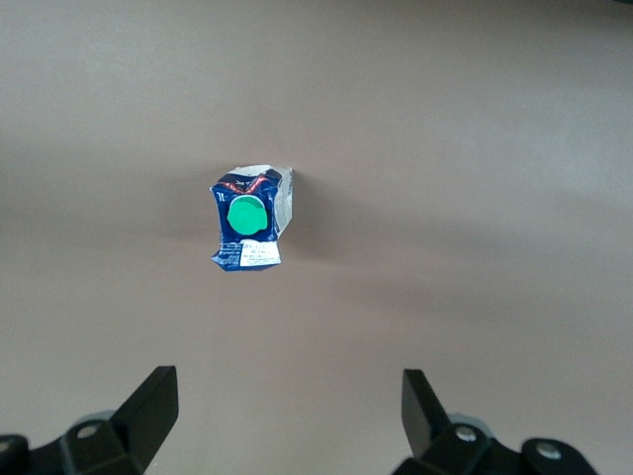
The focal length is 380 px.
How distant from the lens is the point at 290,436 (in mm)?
619

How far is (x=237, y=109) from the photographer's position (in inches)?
19.17

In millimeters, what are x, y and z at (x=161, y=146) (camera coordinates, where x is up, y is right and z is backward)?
(120, -205, -497)

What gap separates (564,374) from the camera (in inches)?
23.65

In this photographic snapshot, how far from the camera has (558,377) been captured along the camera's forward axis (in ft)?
1.97

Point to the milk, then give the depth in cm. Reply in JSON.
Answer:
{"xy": [252, 219], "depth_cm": 32.8}

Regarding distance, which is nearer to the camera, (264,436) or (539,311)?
(539,311)

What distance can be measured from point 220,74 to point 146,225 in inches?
8.76

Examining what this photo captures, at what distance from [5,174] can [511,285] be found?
0.72m

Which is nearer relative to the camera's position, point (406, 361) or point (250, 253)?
point (250, 253)

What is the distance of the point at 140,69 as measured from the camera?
0.47 metres

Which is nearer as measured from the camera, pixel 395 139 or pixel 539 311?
pixel 395 139

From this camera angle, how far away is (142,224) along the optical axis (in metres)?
0.52

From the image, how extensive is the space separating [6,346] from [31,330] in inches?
1.92

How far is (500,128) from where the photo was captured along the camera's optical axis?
50.0cm

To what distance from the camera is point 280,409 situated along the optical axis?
60.5 cm

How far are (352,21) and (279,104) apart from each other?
13.3 centimetres

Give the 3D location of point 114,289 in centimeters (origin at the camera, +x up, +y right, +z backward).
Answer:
(-7.2, -29.4, -54.6)
